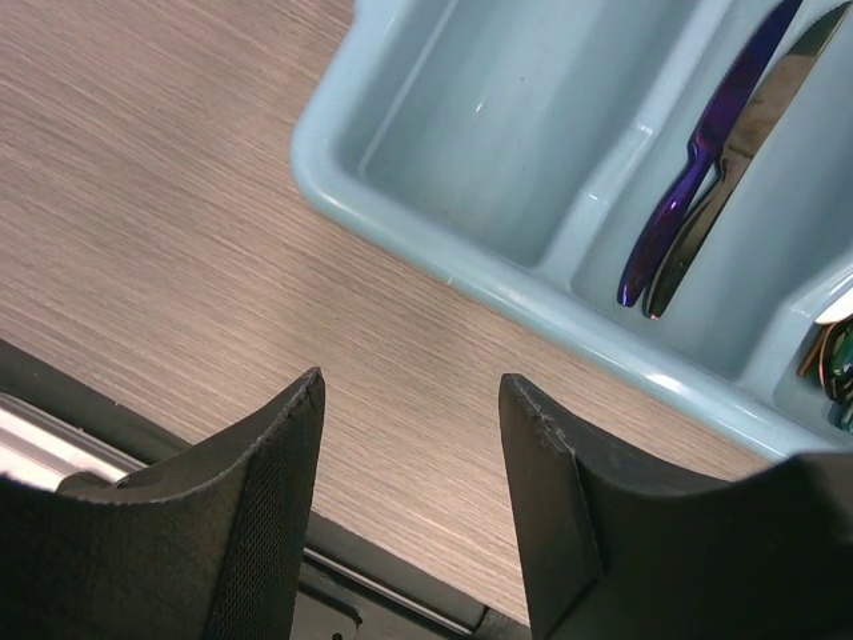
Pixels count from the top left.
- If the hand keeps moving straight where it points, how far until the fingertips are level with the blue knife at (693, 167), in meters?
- Close to 0.19m.
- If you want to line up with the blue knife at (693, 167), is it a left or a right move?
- Should be right.
